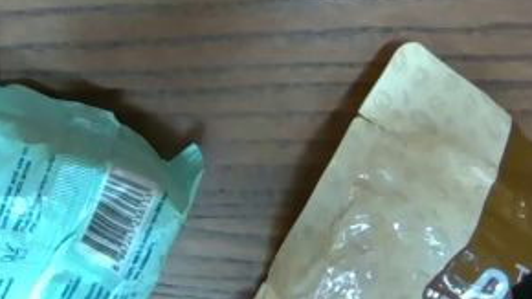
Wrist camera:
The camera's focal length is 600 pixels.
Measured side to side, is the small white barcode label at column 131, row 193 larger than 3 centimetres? no
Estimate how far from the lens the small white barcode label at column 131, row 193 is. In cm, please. roughly 16.8 centimetres
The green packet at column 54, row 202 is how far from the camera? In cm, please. roughly 16.7 centimetres
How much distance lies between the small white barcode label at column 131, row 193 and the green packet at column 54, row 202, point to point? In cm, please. roughly 2.2 centimetres
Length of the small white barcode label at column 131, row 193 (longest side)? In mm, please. roughly 26 millimetres
